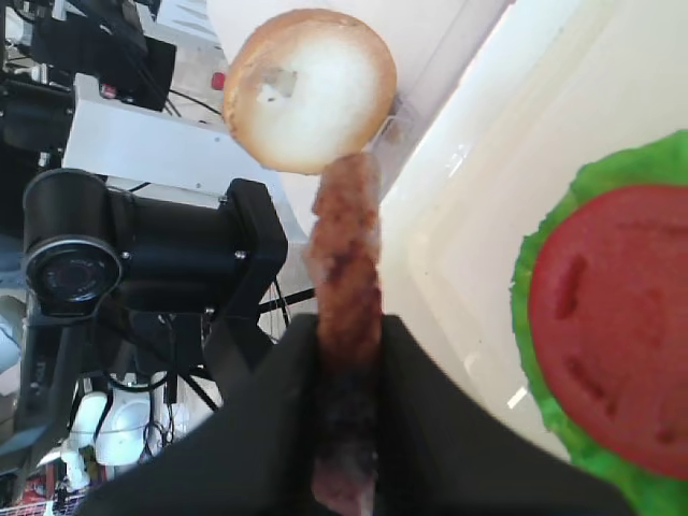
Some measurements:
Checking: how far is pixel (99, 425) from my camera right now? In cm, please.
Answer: 333.3
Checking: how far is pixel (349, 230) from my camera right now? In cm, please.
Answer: 10.2
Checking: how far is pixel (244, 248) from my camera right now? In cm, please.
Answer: 44.2
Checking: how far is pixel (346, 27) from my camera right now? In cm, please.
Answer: 26.8
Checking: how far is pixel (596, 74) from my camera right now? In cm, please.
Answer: 21.1
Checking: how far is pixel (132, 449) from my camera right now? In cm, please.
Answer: 340.2
